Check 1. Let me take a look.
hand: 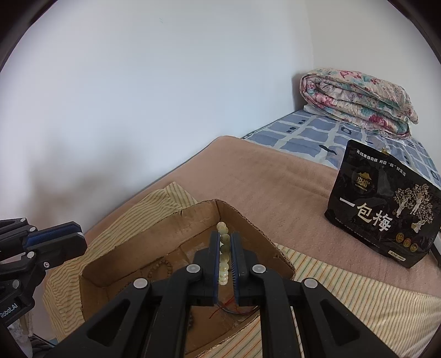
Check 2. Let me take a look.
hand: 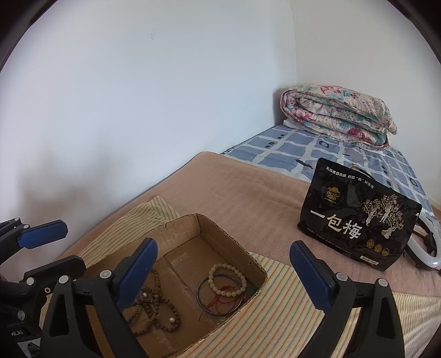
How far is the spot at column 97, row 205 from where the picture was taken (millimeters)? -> 354
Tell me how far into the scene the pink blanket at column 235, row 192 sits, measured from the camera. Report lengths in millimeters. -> 425
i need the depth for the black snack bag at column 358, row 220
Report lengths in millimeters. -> 223
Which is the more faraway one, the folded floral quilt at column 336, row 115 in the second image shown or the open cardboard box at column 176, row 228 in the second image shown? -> folded floral quilt
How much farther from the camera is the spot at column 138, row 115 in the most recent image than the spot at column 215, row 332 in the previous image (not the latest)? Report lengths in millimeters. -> 209
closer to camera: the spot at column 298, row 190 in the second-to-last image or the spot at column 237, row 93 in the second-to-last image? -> spot at column 298, row 190 in the second-to-last image
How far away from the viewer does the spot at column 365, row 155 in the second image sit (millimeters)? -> 632
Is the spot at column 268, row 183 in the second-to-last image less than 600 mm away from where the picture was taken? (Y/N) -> Y
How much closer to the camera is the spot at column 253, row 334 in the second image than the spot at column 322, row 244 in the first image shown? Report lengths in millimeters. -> 67
